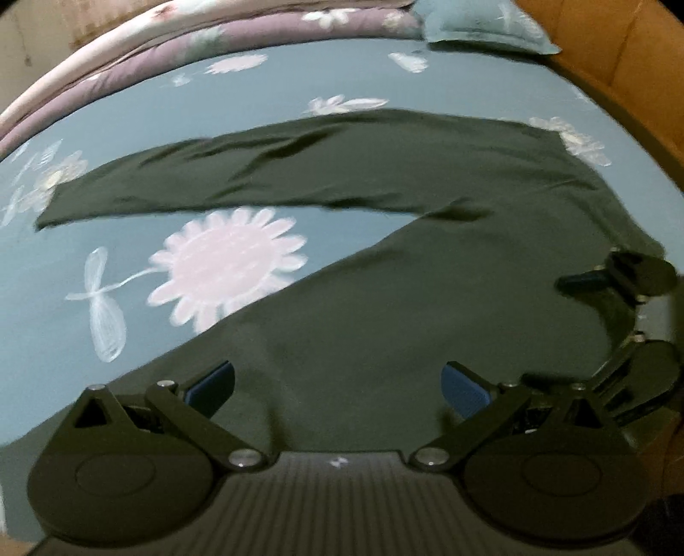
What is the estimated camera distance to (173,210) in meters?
0.308

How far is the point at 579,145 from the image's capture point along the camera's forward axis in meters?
0.388

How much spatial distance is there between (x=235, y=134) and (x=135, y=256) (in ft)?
0.698

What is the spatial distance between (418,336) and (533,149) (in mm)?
327

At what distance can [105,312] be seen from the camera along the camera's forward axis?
23.9 centimetres

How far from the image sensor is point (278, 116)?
40.6 cm

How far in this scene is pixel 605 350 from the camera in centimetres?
20.3

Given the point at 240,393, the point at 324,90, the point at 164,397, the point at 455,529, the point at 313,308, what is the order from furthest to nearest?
the point at 324,90 > the point at 313,308 > the point at 240,393 > the point at 164,397 > the point at 455,529

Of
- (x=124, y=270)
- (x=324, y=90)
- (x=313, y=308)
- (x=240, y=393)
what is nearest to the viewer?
(x=240, y=393)

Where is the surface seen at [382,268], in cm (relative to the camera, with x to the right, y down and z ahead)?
(3.5, -1.5, 25.1)

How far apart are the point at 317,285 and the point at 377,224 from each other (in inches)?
3.40

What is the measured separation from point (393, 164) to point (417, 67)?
379 mm

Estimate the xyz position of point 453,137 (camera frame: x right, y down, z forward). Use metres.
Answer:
(0.148, -0.192, 0.356)

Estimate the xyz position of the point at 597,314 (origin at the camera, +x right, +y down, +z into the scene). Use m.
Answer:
(0.240, 0.024, 0.221)

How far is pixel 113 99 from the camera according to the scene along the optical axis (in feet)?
1.894

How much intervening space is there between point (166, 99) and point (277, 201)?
0.464 m

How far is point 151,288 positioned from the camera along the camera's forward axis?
253mm

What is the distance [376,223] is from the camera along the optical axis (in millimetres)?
285

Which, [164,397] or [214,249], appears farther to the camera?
[214,249]

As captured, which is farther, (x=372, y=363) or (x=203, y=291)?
(x=203, y=291)

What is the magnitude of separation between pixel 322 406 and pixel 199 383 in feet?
0.351

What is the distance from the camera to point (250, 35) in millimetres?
613

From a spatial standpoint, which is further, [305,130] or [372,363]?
[305,130]
